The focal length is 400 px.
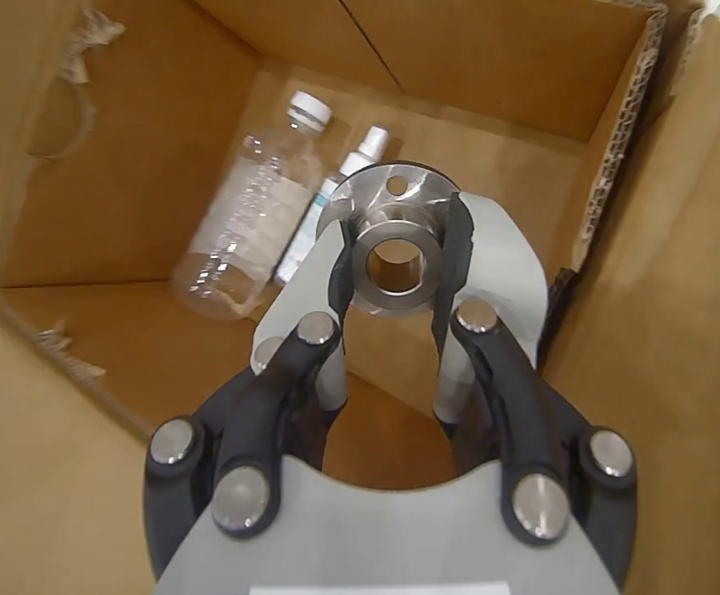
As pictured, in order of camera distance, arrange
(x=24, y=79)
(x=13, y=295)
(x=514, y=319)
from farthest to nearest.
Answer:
(x=13, y=295) > (x=24, y=79) > (x=514, y=319)

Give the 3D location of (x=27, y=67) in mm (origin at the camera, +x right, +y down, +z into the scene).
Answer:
(-189, -128, 215)

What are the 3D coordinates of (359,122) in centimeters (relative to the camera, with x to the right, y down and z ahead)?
(-0.4, -13.8, 30.4)

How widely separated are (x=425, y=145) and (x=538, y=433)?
0.259 meters

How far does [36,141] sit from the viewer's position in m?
0.236

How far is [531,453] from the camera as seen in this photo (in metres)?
0.064

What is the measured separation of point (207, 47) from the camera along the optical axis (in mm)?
278

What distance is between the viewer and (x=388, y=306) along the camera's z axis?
140mm

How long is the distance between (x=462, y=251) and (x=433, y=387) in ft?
0.690

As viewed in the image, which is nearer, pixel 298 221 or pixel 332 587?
pixel 332 587

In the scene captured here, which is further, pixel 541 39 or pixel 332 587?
pixel 541 39

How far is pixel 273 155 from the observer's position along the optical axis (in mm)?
298

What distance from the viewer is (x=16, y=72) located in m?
0.212

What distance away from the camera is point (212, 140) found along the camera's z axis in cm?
31.8

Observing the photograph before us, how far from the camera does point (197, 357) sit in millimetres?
277

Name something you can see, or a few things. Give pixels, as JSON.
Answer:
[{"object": "metal flanged ring", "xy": [390, 256]}]

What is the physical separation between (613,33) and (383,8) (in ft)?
0.357

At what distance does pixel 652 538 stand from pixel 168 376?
240 millimetres
